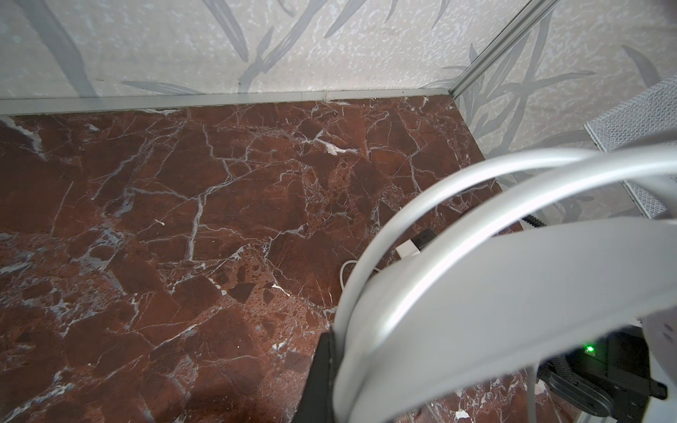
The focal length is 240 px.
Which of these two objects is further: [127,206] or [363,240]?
[363,240]

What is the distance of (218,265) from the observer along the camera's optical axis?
303mm

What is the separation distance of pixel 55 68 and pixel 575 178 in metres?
0.48

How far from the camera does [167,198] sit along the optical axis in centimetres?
30.5

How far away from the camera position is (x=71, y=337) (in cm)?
23.2

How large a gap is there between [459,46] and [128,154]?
0.68 metres

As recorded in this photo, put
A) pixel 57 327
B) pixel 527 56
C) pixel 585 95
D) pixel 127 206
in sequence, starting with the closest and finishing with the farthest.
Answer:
pixel 57 327
pixel 127 206
pixel 585 95
pixel 527 56

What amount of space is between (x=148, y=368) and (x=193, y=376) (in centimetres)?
4.4

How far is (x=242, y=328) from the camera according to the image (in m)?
0.29

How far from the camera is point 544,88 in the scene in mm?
556

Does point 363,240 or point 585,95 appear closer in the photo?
point 363,240

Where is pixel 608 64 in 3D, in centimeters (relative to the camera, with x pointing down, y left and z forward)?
(-27.0, -53.6, 46.8)

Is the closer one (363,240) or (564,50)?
(363,240)

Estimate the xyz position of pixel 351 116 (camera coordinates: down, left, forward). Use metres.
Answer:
(-0.180, -0.028, 0.484)

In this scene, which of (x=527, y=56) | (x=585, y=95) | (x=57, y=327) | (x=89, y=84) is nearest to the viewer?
(x=57, y=327)

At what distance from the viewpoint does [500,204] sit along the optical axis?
0.171 ft

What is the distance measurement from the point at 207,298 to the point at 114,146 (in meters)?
0.22

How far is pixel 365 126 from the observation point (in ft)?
1.61

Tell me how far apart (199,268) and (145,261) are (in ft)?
0.19

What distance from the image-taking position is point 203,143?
34.6 cm

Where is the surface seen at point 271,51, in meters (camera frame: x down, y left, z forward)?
(-0.239, 0.106, 0.382)

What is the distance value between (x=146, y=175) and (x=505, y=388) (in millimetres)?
640

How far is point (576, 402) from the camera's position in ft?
0.77
